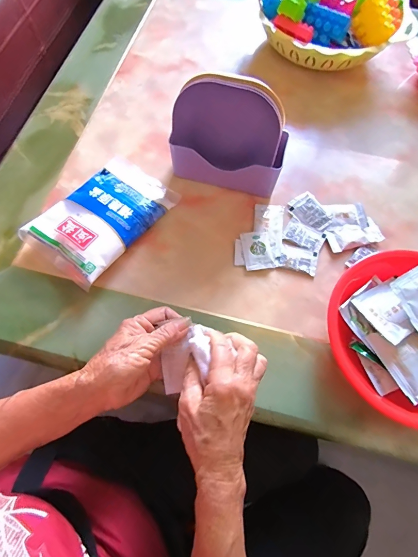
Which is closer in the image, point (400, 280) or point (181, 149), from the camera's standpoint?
point (400, 280)

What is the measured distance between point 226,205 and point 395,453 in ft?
1.13

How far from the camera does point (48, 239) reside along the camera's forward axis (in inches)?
15.88

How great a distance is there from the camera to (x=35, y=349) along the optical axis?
14.90 inches

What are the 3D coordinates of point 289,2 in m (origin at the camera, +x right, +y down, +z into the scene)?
(0.115, -0.393, 0.483)

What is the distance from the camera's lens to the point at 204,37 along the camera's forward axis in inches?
23.85

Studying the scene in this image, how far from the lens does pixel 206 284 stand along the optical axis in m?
0.41

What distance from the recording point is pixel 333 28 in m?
0.49

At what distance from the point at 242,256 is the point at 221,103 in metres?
0.18

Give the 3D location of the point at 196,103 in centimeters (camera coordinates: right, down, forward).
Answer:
(-1.5, -20.3, 39.3)

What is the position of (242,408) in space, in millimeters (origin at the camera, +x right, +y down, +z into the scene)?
(30, 115, 300)

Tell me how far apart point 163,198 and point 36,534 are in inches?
14.35

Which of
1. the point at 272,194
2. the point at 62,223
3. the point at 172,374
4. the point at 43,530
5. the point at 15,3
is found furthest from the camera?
the point at 15,3

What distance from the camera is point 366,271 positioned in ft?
1.30

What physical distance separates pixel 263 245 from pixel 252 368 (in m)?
0.17

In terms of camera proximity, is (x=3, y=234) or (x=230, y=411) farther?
(x=3, y=234)

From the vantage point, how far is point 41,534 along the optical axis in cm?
26.4

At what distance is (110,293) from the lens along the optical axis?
1.341 feet

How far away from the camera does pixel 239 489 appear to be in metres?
0.29

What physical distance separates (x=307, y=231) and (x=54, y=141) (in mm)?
382

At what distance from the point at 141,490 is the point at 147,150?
0.45 m

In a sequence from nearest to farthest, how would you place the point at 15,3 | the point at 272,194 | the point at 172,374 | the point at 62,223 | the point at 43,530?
the point at 43,530 < the point at 172,374 < the point at 62,223 < the point at 272,194 < the point at 15,3

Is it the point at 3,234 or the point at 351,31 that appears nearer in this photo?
the point at 3,234
